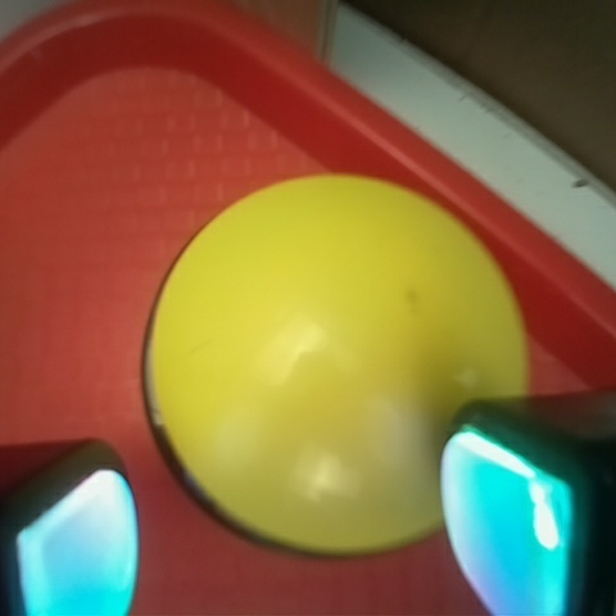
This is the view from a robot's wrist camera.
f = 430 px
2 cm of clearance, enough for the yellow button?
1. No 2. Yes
1
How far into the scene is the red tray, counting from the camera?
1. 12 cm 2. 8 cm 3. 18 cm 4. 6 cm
1
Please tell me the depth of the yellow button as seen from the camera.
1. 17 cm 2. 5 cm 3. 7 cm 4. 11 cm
3
